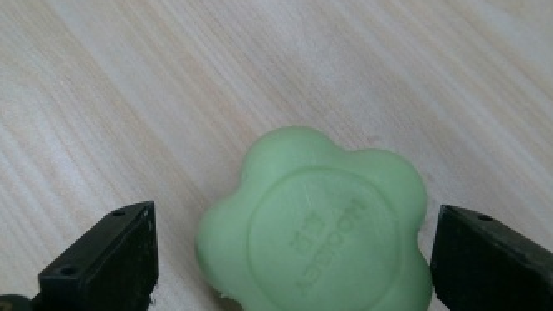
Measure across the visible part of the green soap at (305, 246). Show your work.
Physical size ≈ 5.6 cm
Edges: (198, 252), (415, 240)
Size in the image = sqrt((415 - 198)^2 + (252 - 240)^2) = 217 px
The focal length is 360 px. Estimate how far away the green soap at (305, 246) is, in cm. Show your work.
Distance from the camera = focal length * physical size / size in the image = 360 * 5.6 / 217 = 9.3 cm
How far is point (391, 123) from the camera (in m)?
0.127
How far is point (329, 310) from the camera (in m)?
0.088
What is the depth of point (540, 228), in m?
0.124
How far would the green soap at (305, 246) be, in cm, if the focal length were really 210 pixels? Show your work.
Distance from the camera = focal length * physical size / size in the image = 210 * 5.6 / 217 = 5.4 cm
